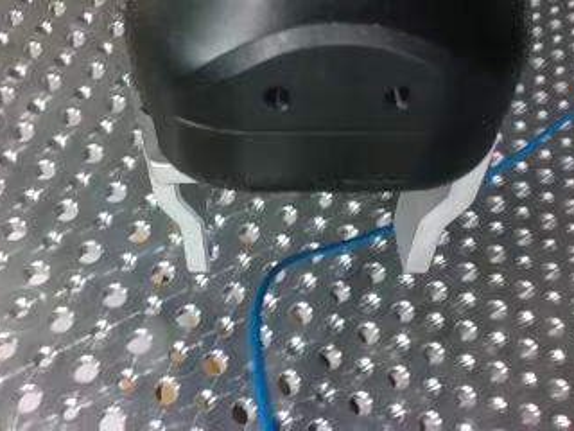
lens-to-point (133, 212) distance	216 mm
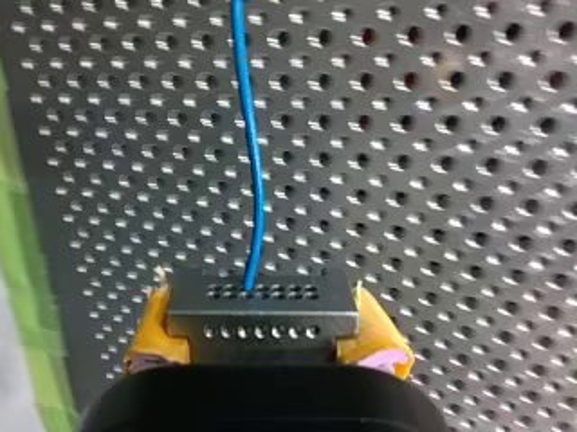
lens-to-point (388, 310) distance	318 mm
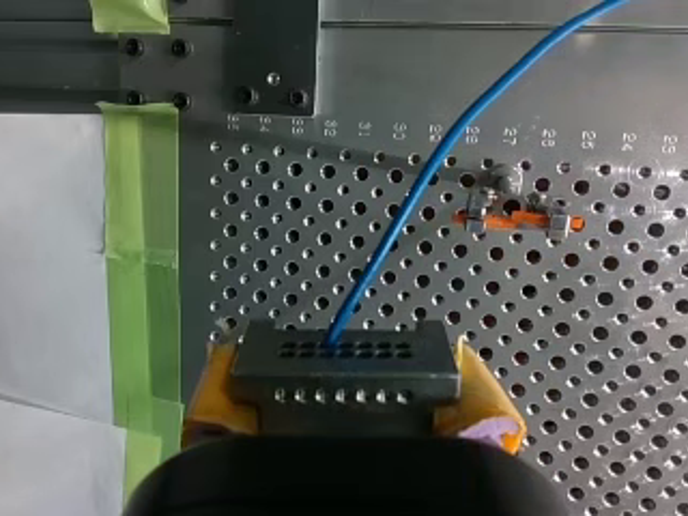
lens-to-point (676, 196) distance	344 mm
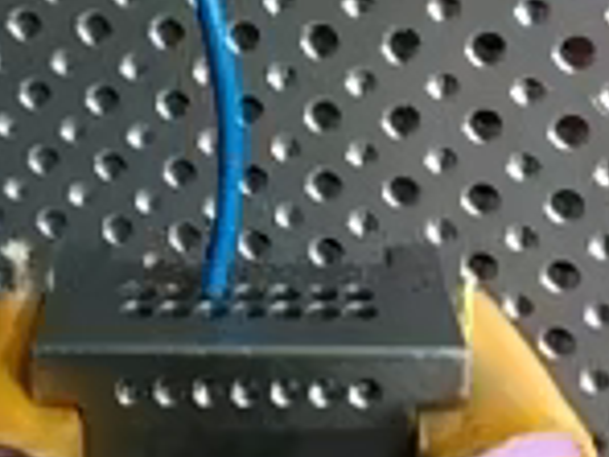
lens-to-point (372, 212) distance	322 mm
